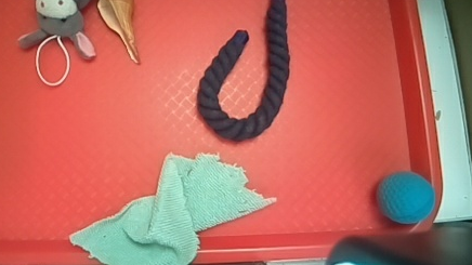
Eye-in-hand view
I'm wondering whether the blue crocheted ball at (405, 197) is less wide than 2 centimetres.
no
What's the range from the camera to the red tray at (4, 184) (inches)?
approximately 11 inches
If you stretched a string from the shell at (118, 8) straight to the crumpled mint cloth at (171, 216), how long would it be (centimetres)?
approximately 17 centimetres
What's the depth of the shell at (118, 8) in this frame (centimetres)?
approximately 28 centimetres
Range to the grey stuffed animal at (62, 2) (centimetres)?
approximately 27 centimetres
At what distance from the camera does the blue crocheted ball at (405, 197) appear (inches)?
approximately 10 inches
